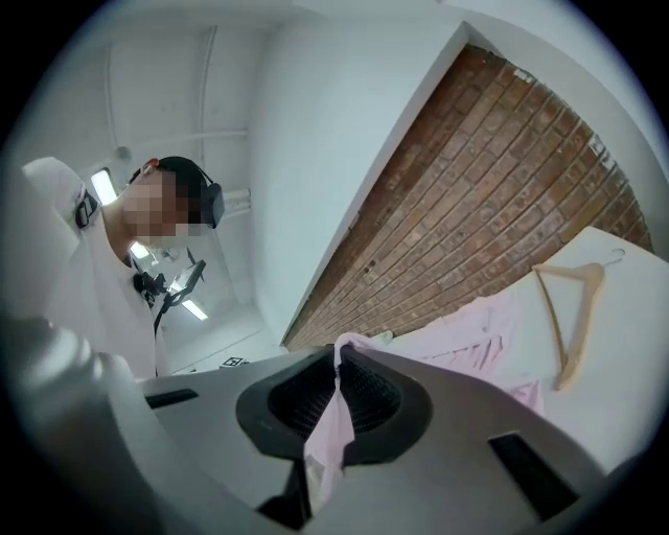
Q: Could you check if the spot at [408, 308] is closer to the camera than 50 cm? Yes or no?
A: No.
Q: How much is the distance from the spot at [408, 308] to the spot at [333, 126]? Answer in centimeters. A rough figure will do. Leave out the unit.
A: 95
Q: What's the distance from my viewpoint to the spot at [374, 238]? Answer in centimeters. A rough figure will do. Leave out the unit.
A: 80
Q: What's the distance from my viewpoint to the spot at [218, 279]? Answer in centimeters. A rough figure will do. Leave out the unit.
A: 303
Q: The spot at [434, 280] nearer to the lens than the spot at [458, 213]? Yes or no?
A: No.
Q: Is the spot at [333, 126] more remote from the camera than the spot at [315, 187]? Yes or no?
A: No.
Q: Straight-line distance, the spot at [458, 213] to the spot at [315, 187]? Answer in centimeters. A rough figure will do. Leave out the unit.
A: 68
